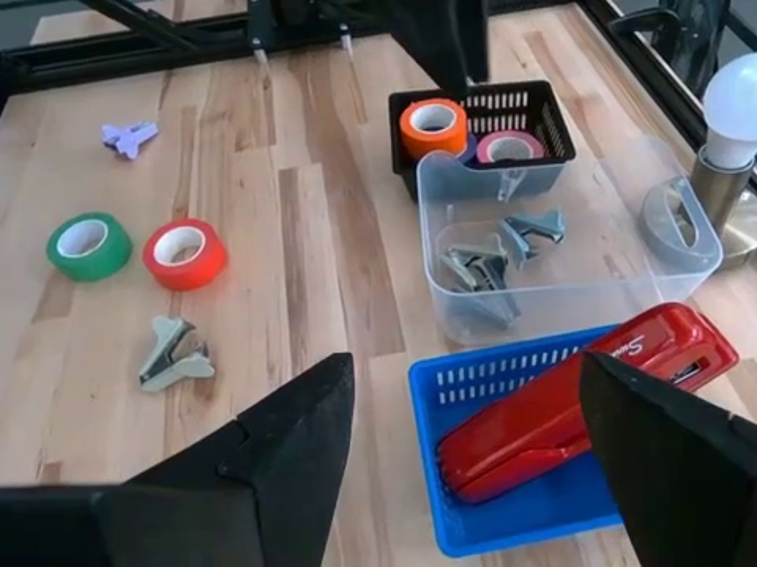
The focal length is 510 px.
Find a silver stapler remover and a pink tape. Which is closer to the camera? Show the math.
Silver stapler remover: pixel (180, 355), depth: about 39.3 cm
Pink tape: pixel (508, 144), depth: about 49.0 cm
Depths: 39.3 < 49.0
Closer to the camera: silver stapler remover
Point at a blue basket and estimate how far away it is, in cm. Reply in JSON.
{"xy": [562, 504], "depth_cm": 31.8}
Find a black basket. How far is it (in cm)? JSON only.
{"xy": [508, 104], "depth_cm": 50.5}
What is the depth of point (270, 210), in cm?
48.7
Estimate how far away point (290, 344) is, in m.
0.403
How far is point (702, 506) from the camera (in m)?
0.068
